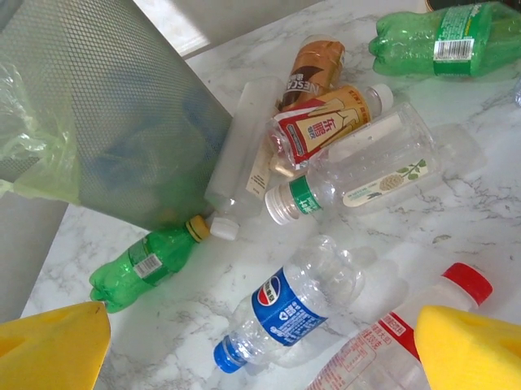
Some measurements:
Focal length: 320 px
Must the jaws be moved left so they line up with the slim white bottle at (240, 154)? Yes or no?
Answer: yes
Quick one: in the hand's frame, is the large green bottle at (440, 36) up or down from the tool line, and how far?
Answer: 8.5 centimetres up
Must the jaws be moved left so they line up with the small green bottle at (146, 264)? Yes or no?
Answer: yes
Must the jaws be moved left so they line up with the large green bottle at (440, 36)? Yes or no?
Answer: no
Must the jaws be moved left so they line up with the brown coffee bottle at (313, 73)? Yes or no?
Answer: no
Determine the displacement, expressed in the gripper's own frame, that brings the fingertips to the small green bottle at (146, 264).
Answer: 13.8 centimetres to the left, 15.8 centimetres down, 24.0 centimetres forward
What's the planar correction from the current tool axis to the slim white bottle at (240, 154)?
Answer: 2.7 centimetres to the left, 3.8 centimetres down
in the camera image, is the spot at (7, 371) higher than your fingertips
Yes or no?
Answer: no
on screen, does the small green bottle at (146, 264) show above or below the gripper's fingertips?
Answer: above
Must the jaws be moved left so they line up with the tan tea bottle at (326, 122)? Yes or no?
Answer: no
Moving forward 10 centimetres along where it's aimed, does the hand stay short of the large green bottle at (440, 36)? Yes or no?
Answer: yes
